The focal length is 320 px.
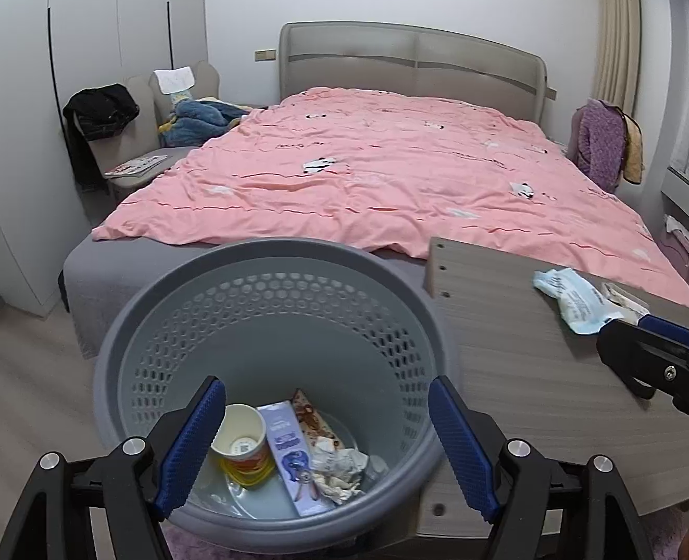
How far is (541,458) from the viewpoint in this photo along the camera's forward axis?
6.5 centimetres

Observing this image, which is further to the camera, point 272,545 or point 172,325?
point 172,325

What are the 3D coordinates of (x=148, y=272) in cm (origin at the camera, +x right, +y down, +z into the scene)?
(-37.9, -2.2, 54.0)

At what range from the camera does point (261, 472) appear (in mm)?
332

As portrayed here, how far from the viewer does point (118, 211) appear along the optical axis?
26.04 inches

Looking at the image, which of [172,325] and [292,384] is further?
[292,384]

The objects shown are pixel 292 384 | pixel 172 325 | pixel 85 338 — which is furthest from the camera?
pixel 85 338

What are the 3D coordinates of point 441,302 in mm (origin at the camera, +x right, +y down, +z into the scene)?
(88, 20, 282)

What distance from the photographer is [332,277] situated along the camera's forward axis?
313 mm

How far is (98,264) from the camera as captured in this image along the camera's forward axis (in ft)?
1.830

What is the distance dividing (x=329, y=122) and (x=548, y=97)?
186.8cm

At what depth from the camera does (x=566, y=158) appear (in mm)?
1415

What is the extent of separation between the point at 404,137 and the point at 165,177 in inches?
31.30

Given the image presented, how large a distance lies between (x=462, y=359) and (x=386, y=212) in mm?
398

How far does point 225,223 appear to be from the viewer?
593 millimetres

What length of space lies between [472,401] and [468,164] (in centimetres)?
84.5

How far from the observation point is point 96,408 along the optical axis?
0.479 feet

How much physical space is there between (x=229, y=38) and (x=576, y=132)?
8.164 feet

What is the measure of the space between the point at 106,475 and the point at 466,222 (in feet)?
2.136

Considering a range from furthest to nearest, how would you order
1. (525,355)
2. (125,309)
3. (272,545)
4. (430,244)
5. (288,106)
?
(288,106) → (430,244) → (525,355) → (125,309) → (272,545)

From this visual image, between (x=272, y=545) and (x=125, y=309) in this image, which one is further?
(x=125, y=309)

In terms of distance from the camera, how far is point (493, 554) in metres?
0.039

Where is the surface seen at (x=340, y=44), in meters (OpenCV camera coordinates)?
(0.002, -1.617, 1.751)
